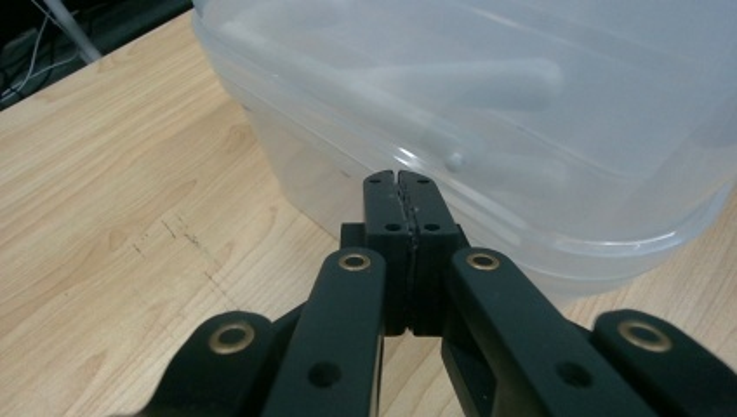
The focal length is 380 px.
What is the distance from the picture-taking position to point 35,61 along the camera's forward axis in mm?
1449

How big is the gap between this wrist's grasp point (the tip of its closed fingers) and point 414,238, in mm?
24

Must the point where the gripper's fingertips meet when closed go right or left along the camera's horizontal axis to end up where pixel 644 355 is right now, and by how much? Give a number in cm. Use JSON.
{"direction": "right", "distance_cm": 3.0}

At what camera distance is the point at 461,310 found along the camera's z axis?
72 millimetres

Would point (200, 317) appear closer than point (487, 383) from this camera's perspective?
No

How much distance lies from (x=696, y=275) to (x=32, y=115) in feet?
1.514

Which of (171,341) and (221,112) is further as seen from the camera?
(221,112)

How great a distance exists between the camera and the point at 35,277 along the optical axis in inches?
8.61

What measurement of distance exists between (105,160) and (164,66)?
0.103 metres

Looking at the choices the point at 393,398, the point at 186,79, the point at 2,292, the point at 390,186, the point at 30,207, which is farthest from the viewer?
the point at 186,79

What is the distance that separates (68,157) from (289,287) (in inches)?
7.89

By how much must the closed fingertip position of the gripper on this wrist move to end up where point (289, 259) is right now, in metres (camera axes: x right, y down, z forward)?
(-0.055, 0.027, 0.103)

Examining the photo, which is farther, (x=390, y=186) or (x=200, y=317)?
(x=200, y=317)

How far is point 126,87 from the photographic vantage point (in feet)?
1.007

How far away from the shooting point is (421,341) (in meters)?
0.185

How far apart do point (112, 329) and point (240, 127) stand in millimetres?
150

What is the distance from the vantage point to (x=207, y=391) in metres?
0.050

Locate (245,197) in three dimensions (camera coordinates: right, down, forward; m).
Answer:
(-0.078, -0.008, 0.240)

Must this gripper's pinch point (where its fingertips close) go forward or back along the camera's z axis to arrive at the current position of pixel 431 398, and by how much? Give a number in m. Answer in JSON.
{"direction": "forward", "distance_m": 0.060}

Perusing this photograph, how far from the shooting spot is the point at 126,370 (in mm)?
187

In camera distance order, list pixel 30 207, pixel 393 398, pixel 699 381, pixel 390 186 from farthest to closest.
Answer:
pixel 30 207, pixel 393 398, pixel 390 186, pixel 699 381

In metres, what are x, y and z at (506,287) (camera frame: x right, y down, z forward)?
(0.025, 0.014, 0.068)

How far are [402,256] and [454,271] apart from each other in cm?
1.4

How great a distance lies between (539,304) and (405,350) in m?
0.132

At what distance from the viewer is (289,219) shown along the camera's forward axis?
228 mm

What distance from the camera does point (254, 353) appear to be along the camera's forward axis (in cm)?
5.6

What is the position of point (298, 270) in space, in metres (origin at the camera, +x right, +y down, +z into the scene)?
(-0.039, 0.034, 0.210)
